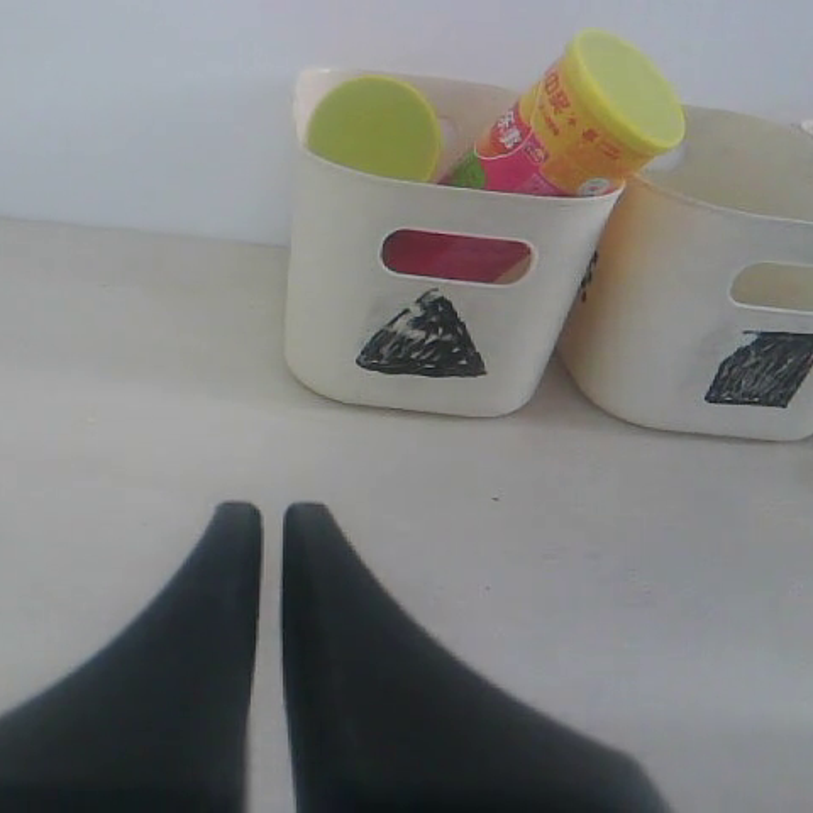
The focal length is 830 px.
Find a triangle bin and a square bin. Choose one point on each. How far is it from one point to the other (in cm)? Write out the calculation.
Triangle bin: pixel (424, 256), depth ≈ 42.9 cm
Square bin: pixel (713, 305), depth ≈ 44.4 cm
Gap across the image ≈ 15.7 cm
Depth gap = 44.4 − 42.9 = 1.5 cm
Straight-line distance = √(gap across the image² + depth gap²) = √(15.7² + 1.5²) = 15.8 cm
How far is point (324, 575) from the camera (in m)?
0.093
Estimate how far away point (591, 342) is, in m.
0.506
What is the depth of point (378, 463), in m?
0.451
